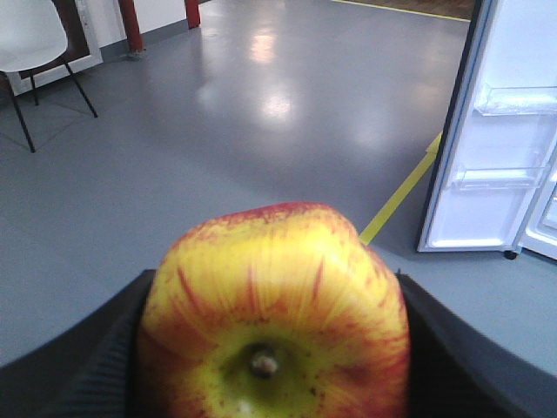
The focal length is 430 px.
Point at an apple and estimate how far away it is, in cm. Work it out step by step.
Location: (273, 318)
Endpoints: (144, 310), (405, 310)
Apparent span = 405 − 144 = 261 px
Physical span ≈ 5.8 cm
Depth = focal length × physical span ÷ apparent span = 430 × 5.8 ÷ 261 = 9.6 cm
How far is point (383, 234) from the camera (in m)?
1.847
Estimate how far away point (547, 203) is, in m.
1.603
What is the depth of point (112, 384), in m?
0.080
